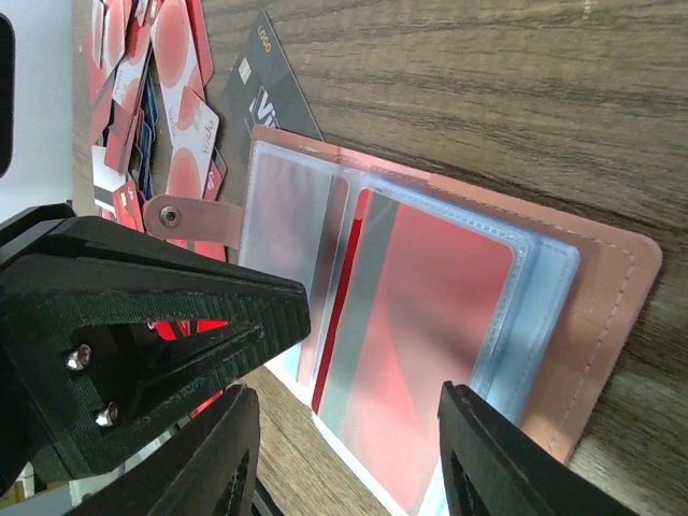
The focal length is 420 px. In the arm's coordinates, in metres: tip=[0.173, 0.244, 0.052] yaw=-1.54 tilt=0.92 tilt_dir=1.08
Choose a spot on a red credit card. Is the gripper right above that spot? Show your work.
Red credit card: pixel (430, 324)
Where the gripper would land: (428, 382)
Gap right in the image ≈ 0.000 m
Gap up in the image ≈ 0.016 m
Image right, in the arm's axes = (cos(yaw), sin(yaw)) = (cos(-1.54), sin(-1.54)) = (0.031, -1.000)
Image up, in the arm's axes = (-sin(yaw), cos(yaw)) = (1.000, 0.031)
Move = gap right · image right + gap up · image up = 0.000 · (0.031, -1.000) + 0.016 · (1.000, 0.031) = (0.016, 0.000) m
New position = tip + move = (0.173, 0.244) + (0.016, 0.000) = (0.189, 0.244) m
Distance to move = √(0.016² + 0.000²) = 0.016 m
Lined up (within 0.02 m)? 0.016 < 0.02, so yes
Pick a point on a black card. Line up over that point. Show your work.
Black card: pixel (263, 81)
Where the gripper would land: (428, 382)
Gap right in the image ≈ -0.099 m
Gap up in the image ≈ 0.112 m
Image right, in the arm's axes = (cos(yaw), sin(yaw)) = (cos(-1.54), sin(-1.54)) = (0.031, -1.000)
Image up, in the arm's axes = (-sin(yaw), cos(yaw)) = (1.000, 0.031)
Move = gap right · image right + gap up · image up = -0.099 · (0.031, -1.000) + 0.112 · (1.000, 0.031) = (0.109, 0.102) m
New position = tip + move = (0.173, 0.244) + (0.109, 0.102) = (0.282, 0.346) m
Distance to move = √(0.109² + 0.102²) = 0.149 m
Already lined up (within 0.02 m)? 0.149 ≥ 0.02, so no
